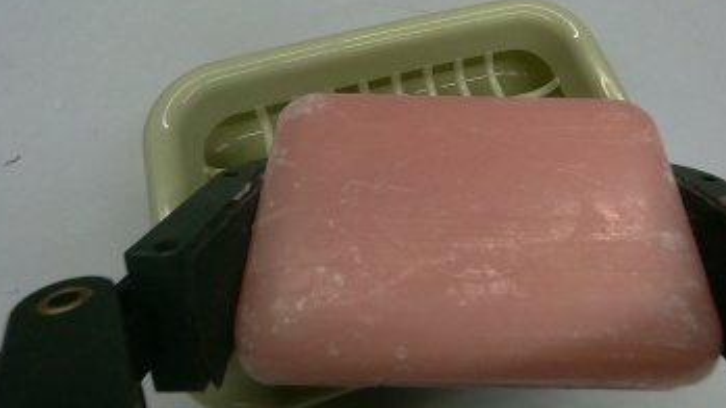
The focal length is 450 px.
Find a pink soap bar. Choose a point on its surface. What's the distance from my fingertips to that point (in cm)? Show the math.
Where the fingertips would meet: pixel (454, 188), depth ~ 11.4 cm
Pink soap bar: pixel (475, 257), depth ~ 6.9 cm
Forward = object depth - fingertip depth = 6.9 - 11.4 = -4.5 cm
Right of the fingertips ~ -0.1 cm
Down from the fingertips ~ 0.7 cm
Total distance = sqrt(forward**2 + right**2 + down**2) = sqrt((-4.5)**2 + (-0.1)**2 + 0.7**2) = 4.6 cm
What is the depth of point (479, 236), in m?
0.070
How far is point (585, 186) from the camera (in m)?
0.075
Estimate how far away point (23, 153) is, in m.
0.137
